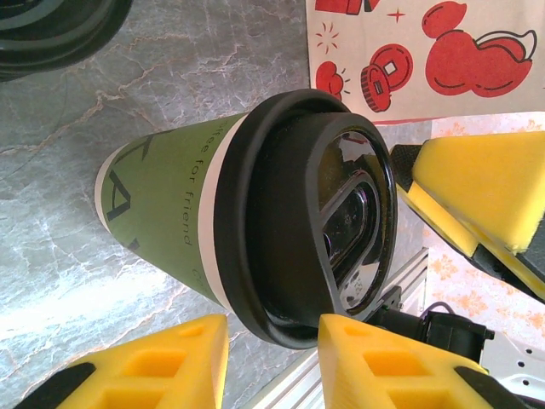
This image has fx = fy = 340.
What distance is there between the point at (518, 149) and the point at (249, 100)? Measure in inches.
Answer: It's about 7.4 in.
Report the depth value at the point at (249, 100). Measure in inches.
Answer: About 9.7 in from the camera.
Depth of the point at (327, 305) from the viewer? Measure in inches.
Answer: Close to 3.6 in.
